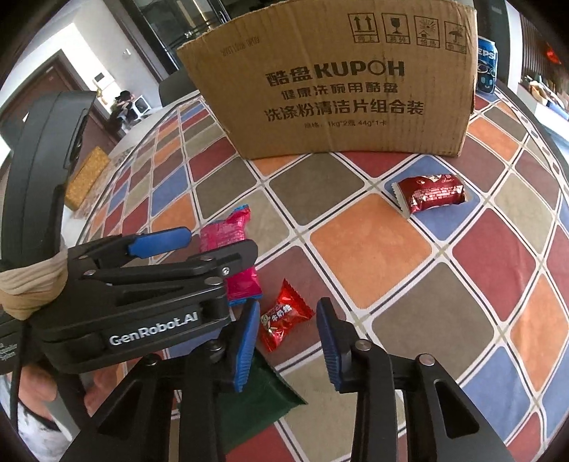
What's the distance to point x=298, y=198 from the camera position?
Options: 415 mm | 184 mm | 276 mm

184 mm

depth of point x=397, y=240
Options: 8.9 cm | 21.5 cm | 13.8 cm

13.8 cm

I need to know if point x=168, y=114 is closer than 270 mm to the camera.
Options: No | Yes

No

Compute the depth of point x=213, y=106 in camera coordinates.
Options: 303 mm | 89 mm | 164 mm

164 mm

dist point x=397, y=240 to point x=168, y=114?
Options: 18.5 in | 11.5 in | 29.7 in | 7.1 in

29.7 in

